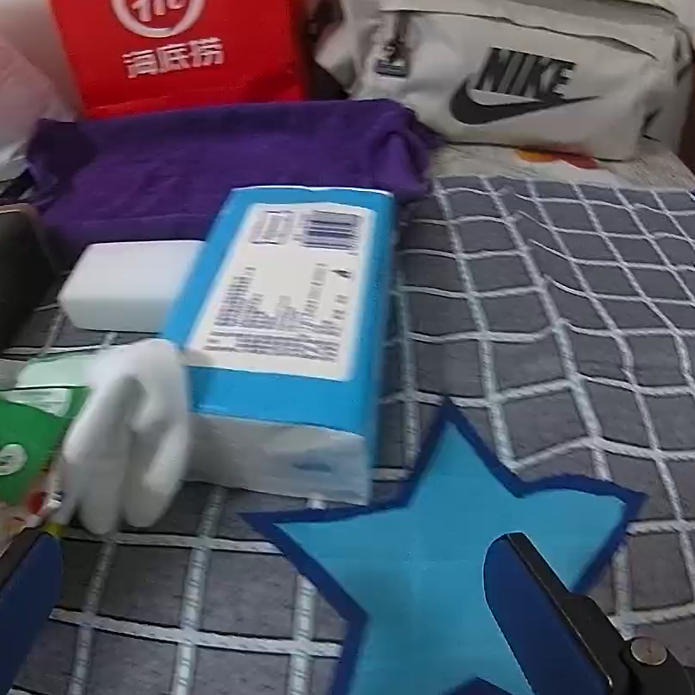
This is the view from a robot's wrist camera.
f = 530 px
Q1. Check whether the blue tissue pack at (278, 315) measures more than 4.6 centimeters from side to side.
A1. yes

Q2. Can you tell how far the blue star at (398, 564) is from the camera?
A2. 19.3 centimeters

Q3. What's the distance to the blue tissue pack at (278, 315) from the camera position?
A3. 21.2 centimeters

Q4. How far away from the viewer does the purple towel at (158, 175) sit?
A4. 43.2 centimeters

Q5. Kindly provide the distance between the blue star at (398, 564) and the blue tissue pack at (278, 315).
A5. 10.9 centimeters

